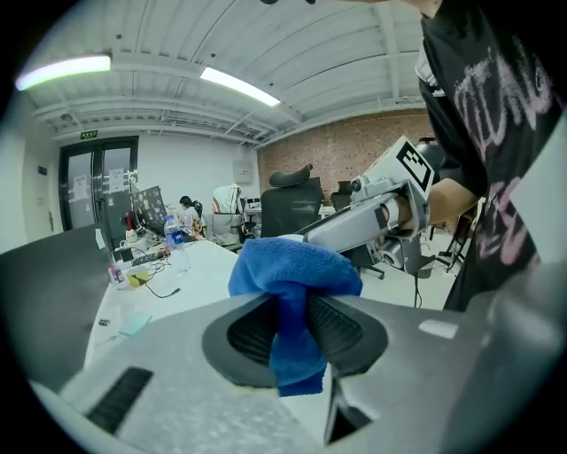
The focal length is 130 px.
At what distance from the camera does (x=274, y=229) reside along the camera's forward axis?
0.933 m

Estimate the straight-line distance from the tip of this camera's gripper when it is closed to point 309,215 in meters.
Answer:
0.681

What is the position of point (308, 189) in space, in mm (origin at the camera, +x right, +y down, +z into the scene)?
(126, -212, 803)

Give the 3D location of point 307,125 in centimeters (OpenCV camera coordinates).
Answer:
(43.6, -220.0, 259.0)

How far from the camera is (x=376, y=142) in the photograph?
2001 millimetres

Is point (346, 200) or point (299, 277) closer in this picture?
point (299, 277)

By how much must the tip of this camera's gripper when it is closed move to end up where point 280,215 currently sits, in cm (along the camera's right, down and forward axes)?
(-6.1, -10.8, 79.8)

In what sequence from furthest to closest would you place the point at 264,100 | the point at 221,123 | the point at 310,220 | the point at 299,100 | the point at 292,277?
the point at 221,123
the point at 299,100
the point at 264,100
the point at 310,220
the point at 292,277

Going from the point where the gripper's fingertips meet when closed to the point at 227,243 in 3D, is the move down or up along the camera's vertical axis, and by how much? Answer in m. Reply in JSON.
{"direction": "down", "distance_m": 0.183}

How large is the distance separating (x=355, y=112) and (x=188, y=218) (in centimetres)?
308.6

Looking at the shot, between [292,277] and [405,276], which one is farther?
[405,276]

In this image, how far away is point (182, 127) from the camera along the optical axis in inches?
77.28

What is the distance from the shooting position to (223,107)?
193.0cm

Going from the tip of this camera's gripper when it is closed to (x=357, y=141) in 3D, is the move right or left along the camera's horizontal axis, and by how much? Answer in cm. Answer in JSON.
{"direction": "right", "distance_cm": 133.1}

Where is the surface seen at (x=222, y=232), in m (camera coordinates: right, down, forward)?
(-0.861, 0.117, 1.661)

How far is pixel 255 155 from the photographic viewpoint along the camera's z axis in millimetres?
3860

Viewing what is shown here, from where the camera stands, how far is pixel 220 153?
304.0 cm

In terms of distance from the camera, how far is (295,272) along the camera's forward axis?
0.084 metres

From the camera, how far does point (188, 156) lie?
8.081 ft

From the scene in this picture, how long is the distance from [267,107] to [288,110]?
1.453 ft

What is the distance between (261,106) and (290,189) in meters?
2.270

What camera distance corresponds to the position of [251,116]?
2397 mm

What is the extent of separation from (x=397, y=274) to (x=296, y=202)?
168.7 centimetres

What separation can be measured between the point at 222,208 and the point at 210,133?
7.245 ft

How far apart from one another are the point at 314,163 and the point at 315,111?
1220 millimetres

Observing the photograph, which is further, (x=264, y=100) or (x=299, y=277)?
(x=264, y=100)

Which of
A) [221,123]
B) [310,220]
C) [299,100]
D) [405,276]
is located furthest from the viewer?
[221,123]
